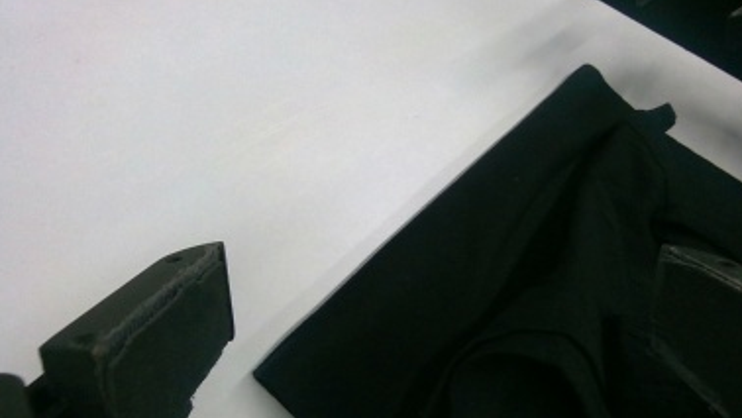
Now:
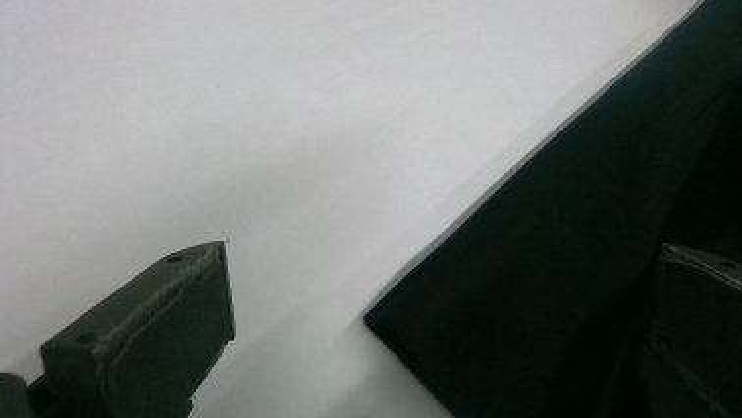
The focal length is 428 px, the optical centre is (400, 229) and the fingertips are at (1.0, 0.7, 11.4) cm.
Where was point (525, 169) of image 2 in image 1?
[389, 244]
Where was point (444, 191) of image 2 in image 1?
[324, 267]
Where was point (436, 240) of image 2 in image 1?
[313, 309]
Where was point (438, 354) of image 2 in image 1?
[311, 398]
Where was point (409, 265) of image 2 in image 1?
[291, 330]
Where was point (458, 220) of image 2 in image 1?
[333, 290]
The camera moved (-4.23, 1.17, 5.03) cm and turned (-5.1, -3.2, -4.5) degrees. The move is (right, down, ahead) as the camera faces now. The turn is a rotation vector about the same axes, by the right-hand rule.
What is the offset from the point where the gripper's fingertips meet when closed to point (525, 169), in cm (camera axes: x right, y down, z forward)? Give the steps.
Same point in image 1: (389, 244)
Lens distortion: small
Corrected for the turn = (389, 244) rotated by (5.1, 3.2, 4.5) degrees = (413, 206)
Parallax in x = 413 − 525 = -112 px
Pixels from centre = 413 − 400 = 13 px
Depth = (focal length × move right − pixels from centre × move ahead) ÷ parallax = (428 × (-4.23) − 13 × 5.03) ÷ (-112) = (-1810.44 − 65.39) ÷ (-112) = -1875.83 ÷ (-112) = 16.7 cm
Right of the camera = (x − centre x) × depth ÷ focal length = (525 − 400) × 16.7 ÷ 428 = 4.9 cm
Down from the camera = (y − centre y) × depth ÷ focal length = (169 − 229) × 16.7 ÷ 428 = -2.3 cm
From the fingertips = (right, down, depth) − fingertips = (4.9, -2.3, 16.7) − (1.0, 0.7, 11.4) = (3.9, -3.0, 5.3) cm
Between the fingers? no
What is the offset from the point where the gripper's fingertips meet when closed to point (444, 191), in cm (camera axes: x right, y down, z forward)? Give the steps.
Same point in image 1: (324, 267)
Lens distortion: small
Corrected for the turn = (324, 267) rotated by (5.1, 3.2, 4.5) degrees = (347, 224)
Parallax in x = 347 − 444 = -97 px
Pixels from centre = 347 − 400 = -53 px
Depth = (focal length × move right − pixels from centre × move ahead) ÷ parallax = (428 × (-4.23) − (-53) × 5.03) ÷ (-97) = (-1810.44 − (-266.59)) ÷ (-97) = -1543.85 ÷ (-97) = 15.9 cm
Right of the camera = (x − centre x) × depth ÷ focal length = (444 − 400) × 15.9 ÷ 428 = 1.6 cm
Down from the camera = (y − centre y) × depth ÷ focal length = (191 − 229) × 15.9 ÷ 428 = -1.4 cm
From the fingertips = (right, down, depth) − fingertips = (1.6, -1.4, 15.9) − (1.0, 0.7, 11.4) = (0.6, -2.1, 4.5) cm
Between the fingers? no
